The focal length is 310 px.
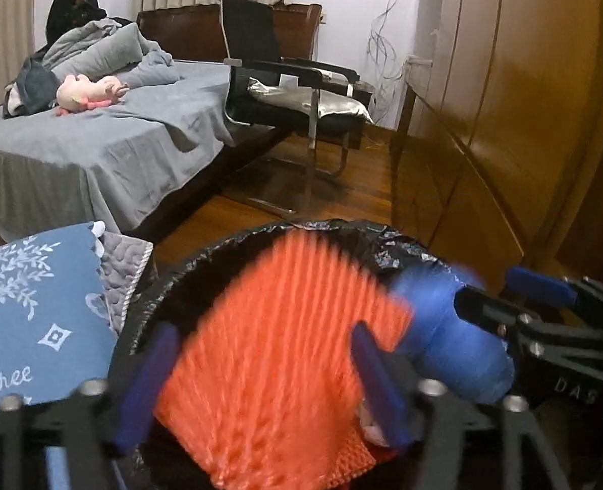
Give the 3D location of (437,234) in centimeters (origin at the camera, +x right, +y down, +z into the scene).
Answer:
(32.5, -2.6, 69.0)

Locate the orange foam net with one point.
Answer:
(278,374)

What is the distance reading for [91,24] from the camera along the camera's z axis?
100.8cm

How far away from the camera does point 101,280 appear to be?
281 millimetres

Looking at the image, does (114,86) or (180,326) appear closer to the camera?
(180,326)

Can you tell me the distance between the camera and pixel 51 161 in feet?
2.00

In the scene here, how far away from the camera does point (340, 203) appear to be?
1.53 m

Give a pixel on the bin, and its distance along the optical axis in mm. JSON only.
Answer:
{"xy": [172, 273], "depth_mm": 259}

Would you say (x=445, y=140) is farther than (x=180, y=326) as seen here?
Yes

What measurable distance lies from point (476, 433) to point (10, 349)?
317mm

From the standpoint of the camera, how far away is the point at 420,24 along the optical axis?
1826mm

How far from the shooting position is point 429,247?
28.95 inches

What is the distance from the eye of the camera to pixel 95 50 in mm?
1063

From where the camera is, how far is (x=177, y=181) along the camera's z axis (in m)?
1.01

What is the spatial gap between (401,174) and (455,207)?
3.101ft

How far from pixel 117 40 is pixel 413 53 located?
2047mm

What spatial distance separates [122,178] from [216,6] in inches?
88.00

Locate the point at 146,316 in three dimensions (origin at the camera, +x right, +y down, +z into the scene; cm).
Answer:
(-12.1, 5.7, 21.7)

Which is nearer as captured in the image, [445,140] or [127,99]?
[445,140]
